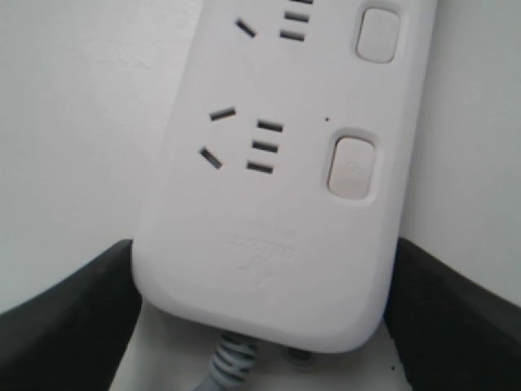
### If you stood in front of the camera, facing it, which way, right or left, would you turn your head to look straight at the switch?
left

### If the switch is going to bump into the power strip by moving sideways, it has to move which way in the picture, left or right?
left

